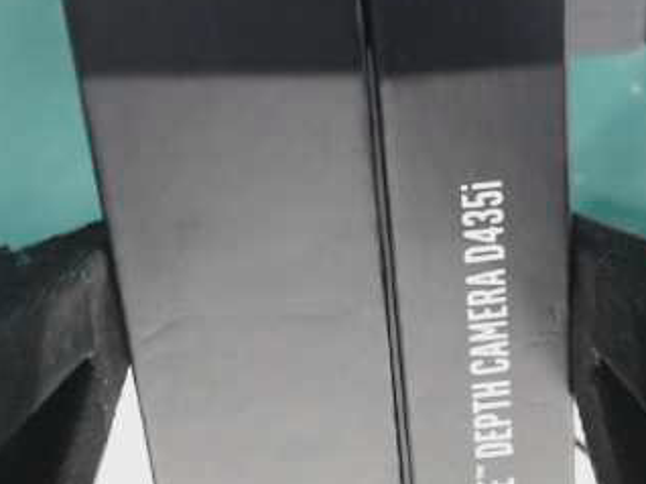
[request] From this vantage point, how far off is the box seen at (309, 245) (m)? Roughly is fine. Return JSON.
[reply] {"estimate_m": 0.15}
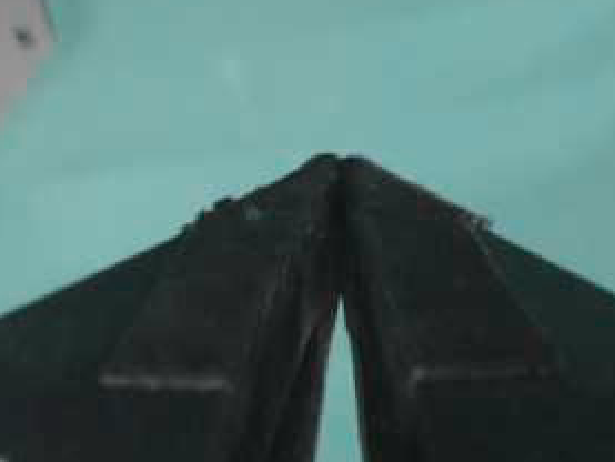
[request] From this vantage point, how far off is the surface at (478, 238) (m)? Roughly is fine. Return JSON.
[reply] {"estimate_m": 0.13}
